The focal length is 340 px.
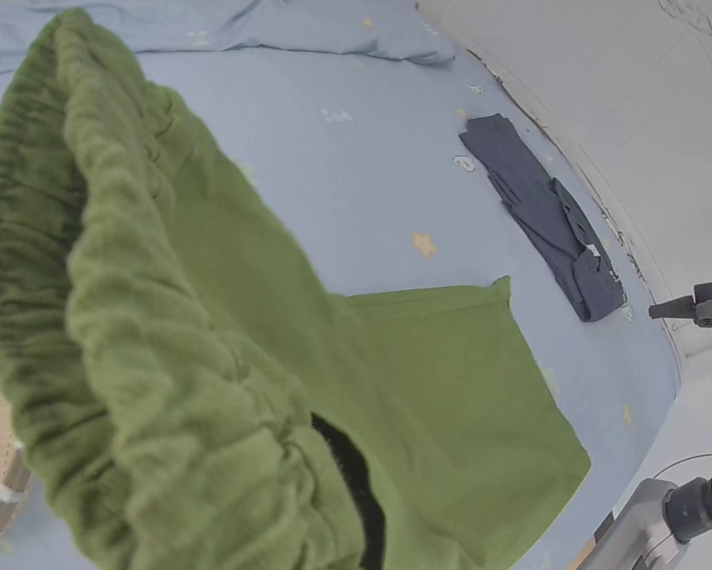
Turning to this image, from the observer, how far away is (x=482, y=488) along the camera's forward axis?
243 millimetres

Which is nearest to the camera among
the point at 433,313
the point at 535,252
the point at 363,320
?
the point at 363,320

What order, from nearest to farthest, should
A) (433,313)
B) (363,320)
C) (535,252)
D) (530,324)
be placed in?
(363,320) < (433,313) < (530,324) < (535,252)

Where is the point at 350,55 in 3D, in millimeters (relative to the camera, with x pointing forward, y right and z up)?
(665, 11, 485)

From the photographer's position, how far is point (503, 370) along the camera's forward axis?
372 millimetres

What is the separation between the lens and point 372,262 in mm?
371

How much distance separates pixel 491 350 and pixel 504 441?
3.95 inches

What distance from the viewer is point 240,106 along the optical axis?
16.95 inches

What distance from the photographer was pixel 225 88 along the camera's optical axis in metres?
0.44

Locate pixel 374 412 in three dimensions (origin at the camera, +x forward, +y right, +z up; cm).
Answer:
(20.0, 1.4, -7.7)

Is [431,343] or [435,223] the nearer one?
[431,343]

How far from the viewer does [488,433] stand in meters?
0.32

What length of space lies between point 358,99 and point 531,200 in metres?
0.35

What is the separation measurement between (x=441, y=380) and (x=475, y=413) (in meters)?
0.05

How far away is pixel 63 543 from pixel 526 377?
0.48 m

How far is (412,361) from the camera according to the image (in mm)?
302

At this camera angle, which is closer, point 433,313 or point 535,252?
point 433,313

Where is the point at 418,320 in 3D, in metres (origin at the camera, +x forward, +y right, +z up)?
(0.347, 0.064, -0.035)

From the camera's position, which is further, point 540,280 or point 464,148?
point 464,148

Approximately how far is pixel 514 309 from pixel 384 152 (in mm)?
278

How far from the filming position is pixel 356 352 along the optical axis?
0.731ft

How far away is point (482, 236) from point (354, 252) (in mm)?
224

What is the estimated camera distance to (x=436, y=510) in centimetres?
19.0
